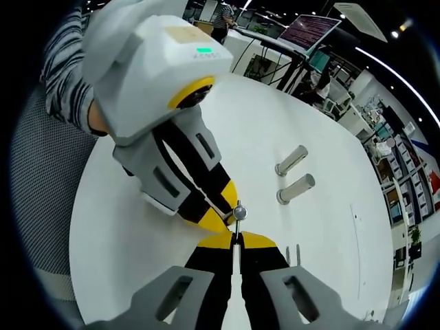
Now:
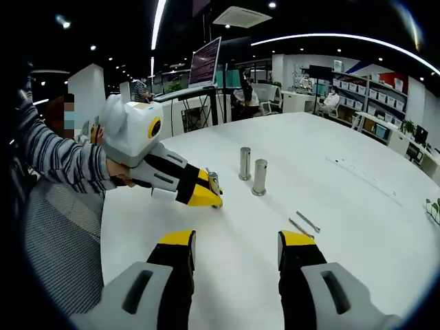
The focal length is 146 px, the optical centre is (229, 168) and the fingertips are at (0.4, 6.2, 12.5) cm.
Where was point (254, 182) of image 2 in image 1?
[287, 188]
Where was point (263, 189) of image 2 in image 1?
[288, 200]
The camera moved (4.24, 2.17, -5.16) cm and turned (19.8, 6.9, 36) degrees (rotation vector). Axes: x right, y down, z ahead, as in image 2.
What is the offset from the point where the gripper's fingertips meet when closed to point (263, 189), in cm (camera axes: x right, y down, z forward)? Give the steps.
In image 1: (288, 200)
Lens distortion: too large to triangulate
Depth by eye: about 25.4 cm
Right of the camera: about 6.2 cm
Down from the camera: about 3.8 cm
Offset = (right, down, depth) - fingertips = (6.2, 3.8, 25.4) - (0.4, 6.2, 12.5) = (5.8, -2.4, 12.9) cm
Is that point where the fingertips would close? no
